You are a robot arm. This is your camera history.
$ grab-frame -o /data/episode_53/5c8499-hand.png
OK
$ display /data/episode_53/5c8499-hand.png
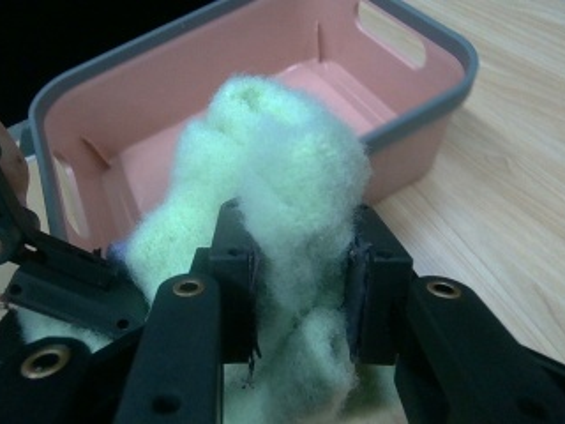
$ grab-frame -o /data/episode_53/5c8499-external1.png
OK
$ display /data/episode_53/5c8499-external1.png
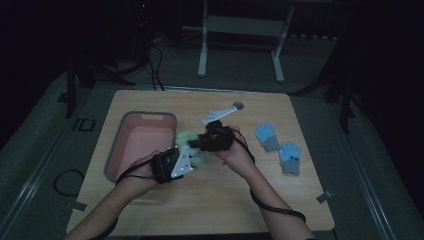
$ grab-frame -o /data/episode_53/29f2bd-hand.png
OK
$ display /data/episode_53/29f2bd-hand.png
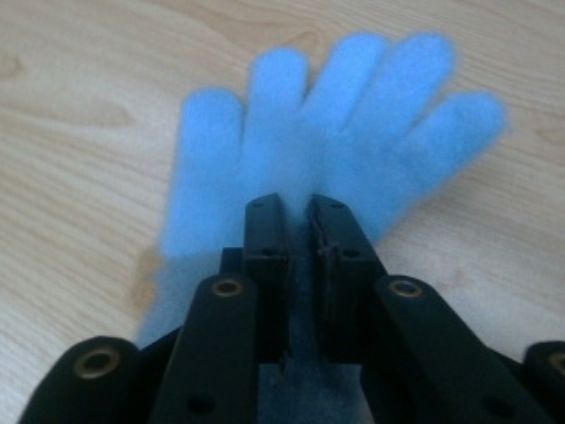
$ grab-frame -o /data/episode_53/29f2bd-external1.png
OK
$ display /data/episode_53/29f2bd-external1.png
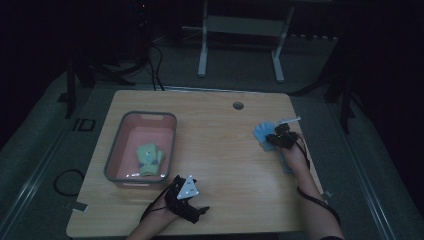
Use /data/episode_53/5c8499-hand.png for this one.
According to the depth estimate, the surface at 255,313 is 7.8 cm from the camera.
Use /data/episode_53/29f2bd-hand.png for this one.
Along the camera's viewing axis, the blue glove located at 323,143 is 10.9 cm out.
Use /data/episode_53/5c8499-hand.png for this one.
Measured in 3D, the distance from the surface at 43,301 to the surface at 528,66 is 39.8 cm.
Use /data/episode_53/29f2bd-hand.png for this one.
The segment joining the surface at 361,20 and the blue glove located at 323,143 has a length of 7.3 cm.
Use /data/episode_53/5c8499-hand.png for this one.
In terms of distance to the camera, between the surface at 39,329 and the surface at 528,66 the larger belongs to the surface at 528,66.
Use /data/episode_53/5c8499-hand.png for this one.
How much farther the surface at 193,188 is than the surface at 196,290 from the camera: 2.4 cm.
